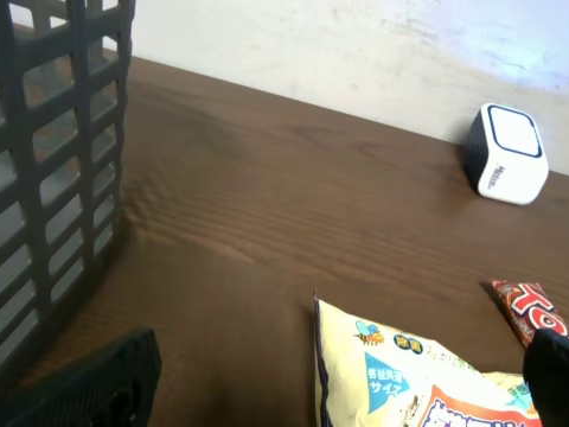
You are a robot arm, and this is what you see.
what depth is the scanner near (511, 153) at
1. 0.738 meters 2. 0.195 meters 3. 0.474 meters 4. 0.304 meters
3
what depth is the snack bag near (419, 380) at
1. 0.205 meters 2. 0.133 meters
1
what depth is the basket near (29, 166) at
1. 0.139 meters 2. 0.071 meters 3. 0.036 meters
1
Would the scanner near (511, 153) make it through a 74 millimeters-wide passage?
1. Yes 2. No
2
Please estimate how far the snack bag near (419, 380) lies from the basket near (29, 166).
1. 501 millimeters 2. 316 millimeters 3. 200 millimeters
3
